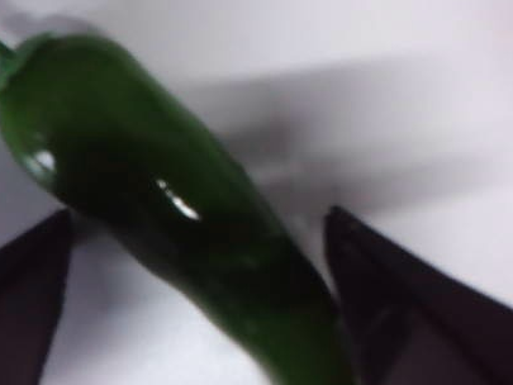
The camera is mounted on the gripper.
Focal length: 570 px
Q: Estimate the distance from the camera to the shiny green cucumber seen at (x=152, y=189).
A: I'd say 118 millimeters.
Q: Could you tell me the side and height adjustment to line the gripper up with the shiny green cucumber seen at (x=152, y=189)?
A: Translate 9 millimeters to the left and 15 millimeters up.
